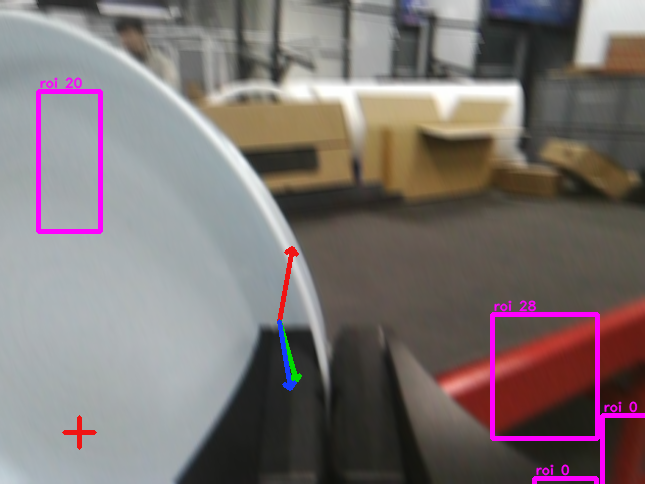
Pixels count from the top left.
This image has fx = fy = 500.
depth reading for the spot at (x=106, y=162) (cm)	14
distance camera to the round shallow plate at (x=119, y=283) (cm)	15
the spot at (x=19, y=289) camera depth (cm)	16
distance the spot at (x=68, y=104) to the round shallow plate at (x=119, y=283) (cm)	5
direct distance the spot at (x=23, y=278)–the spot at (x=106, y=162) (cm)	5
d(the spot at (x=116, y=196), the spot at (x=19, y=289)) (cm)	5
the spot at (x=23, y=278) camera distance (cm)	16
